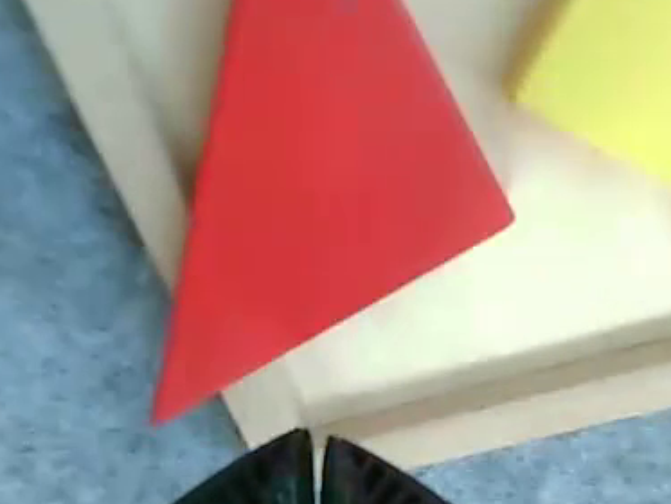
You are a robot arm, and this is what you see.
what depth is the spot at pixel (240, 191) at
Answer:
Approx. 129 millimeters
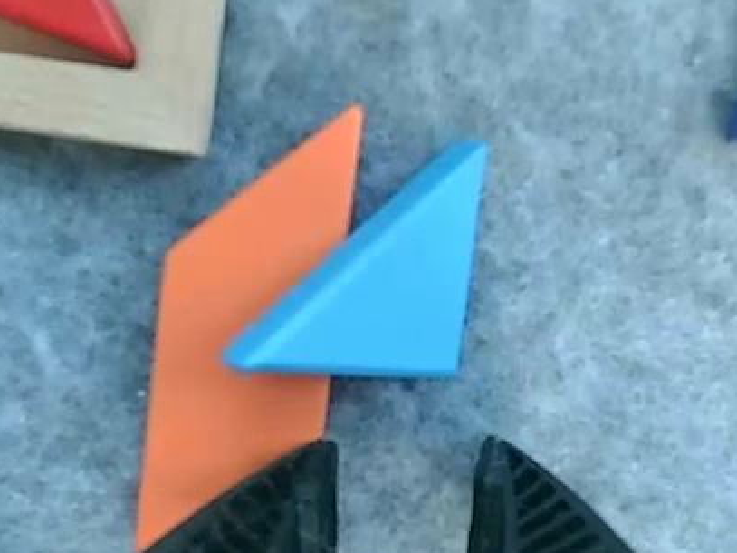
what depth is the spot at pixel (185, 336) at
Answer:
Approx. 115 millimeters
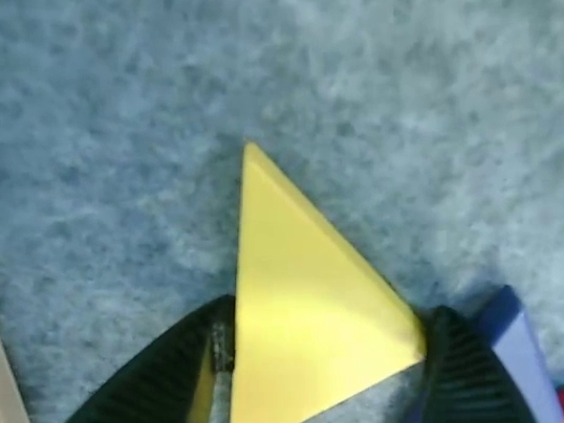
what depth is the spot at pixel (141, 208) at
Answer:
Approx. 100 millimeters
